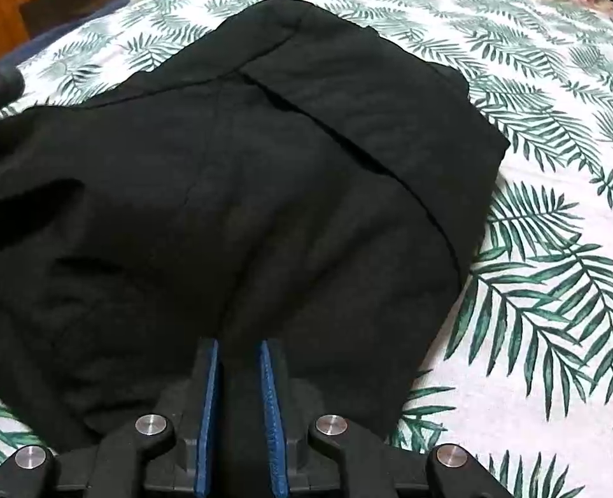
Depth reading at the black garment at column 223, row 185?
A) 5.4 in B) 9.3 in
A)

Please tell me the depth of point column 197, row 161 as seen from the camera.
A) 3.0 in B) 5.6 in
B)

how far away is point column 441, row 294 from the camera in this shot
A) 18.4 in B) 12.7 in C) 6.0 in D) 8.8 in
C)

What's the distance to point column 426, row 395 from the camera position?
A) 6.3 in B) 27.7 in C) 13.2 in
A)

Give the depth of point column 564, row 173 relative to the camera.
A) 15.7 in B) 10.6 in
B)

I'd like the distance from the camera to point column 539, row 275.
A) 3.9 in B) 8.1 in C) 5.7 in D) 2.8 in
B)

Point column 335, row 97 — depth?
A) 1.7 in B) 3.4 in C) 14.2 in D) 6.9 in
D)

